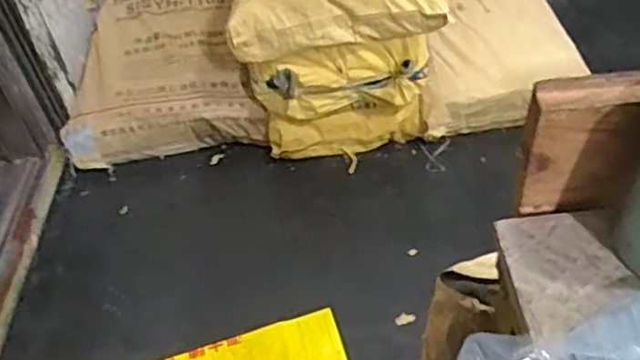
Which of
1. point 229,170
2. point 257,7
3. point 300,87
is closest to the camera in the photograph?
point 257,7

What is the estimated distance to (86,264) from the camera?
1395mm

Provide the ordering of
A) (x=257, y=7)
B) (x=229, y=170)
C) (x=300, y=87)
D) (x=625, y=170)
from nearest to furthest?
(x=625, y=170), (x=257, y=7), (x=300, y=87), (x=229, y=170)

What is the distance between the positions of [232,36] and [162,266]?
1.738ft

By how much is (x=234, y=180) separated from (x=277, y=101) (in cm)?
23.7

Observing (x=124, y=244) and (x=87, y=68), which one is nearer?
(x=124, y=244)

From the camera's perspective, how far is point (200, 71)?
5.178 ft

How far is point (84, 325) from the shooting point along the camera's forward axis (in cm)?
133.9

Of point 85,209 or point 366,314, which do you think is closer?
point 366,314

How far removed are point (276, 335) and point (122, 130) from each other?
61.2 cm

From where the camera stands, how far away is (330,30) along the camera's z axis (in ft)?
4.294

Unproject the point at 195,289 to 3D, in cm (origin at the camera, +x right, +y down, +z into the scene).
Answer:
(-26.5, 23.6, 143.4)

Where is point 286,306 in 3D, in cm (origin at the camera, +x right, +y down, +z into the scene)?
(-6.6, 26.8, 138.9)

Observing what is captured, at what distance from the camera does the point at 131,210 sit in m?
1.474

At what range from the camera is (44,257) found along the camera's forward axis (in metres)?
1.389

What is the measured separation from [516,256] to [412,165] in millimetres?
1164

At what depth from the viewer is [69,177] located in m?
1.531

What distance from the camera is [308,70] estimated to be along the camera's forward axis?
1.391m

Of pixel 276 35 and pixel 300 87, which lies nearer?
pixel 276 35

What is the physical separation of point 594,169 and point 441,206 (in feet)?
3.577

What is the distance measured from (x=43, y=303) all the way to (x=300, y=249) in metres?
0.528

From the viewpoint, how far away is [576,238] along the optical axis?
383mm

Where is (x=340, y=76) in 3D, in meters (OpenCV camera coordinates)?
(0.051, -0.238, 1.416)
